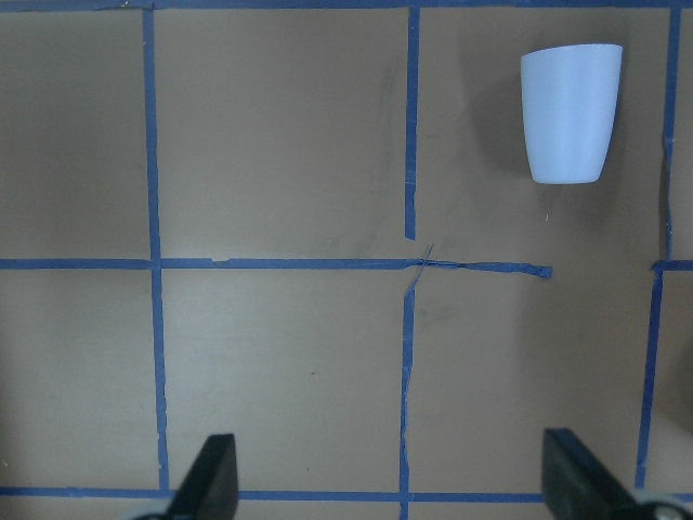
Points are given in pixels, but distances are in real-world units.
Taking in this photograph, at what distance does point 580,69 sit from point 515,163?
10.1 cm

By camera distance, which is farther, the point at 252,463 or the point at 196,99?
the point at 252,463

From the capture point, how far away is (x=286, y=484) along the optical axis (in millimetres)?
516

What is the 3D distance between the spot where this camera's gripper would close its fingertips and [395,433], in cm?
36.8

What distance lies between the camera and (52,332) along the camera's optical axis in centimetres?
49.9

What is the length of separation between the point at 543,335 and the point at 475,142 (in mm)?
198

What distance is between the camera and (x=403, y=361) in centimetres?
49.8

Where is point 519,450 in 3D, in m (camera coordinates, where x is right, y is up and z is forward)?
(0.173, -0.191, 0.508)

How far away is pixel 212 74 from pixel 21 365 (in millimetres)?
347

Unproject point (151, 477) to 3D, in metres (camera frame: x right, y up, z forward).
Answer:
(-0.203, -0.222, 0.517)

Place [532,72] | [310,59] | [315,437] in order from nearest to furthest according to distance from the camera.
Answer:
[532,72]
[310,59]
[315,437]

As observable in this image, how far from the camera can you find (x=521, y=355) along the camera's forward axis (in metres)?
0.496

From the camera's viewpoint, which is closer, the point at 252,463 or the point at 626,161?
the point at 626,161

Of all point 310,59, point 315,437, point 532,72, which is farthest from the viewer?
point 315,437

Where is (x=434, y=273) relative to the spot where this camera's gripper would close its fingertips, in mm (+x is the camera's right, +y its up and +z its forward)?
(72, 46, 326)

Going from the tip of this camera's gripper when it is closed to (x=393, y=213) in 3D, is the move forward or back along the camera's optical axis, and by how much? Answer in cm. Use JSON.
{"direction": "forward", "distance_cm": 32.0}

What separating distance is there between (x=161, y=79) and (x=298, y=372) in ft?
1.009

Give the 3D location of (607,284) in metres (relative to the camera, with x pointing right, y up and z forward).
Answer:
(0.252, -0.022, 0.486)

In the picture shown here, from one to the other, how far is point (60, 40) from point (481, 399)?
0.528 meters

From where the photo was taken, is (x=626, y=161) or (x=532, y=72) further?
(x=626, y=161)

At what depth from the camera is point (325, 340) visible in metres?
0.496

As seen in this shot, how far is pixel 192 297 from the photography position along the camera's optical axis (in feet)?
1.617

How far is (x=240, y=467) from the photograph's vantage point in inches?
20.24

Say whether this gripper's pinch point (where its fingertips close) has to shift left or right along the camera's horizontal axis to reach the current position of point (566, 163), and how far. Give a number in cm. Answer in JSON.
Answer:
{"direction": "right", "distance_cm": 16.8}

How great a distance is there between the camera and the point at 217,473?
0.414 ft

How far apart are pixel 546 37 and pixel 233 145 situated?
30.6cm

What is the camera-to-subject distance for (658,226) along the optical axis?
0.479 meters
